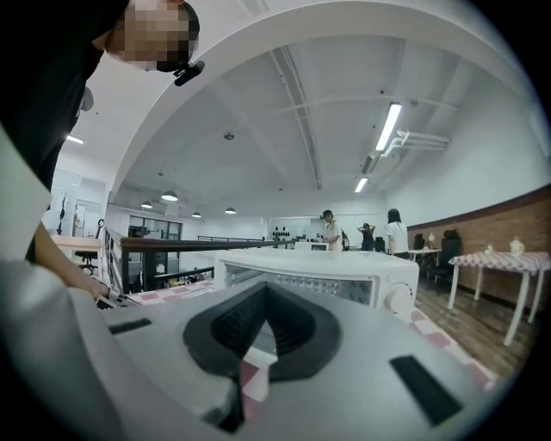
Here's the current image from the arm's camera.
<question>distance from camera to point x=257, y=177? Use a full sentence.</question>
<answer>Point x=257, y=177 lies at roughly 206.1 inches from the camera.</answer>
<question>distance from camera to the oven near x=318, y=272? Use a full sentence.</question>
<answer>The oven near x=318, y=272 lies at roughly 8.2 inches from the camera.</answer>
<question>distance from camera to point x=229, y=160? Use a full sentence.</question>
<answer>Point x=229, y=160 lies at roughly 159.0 inches from the camera.</answer>
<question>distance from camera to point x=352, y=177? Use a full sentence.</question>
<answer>Point x=352, y=177 lies at roughly 175.8 inches from the camera.</answer>
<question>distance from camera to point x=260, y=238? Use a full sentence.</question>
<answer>Point x=260, y=238 lies at roughly 230.0 inches from the camera.</answer>
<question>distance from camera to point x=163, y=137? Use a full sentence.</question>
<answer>Point x=163, y=137 lies at roughly 102.7 inches from the camera.</answer>
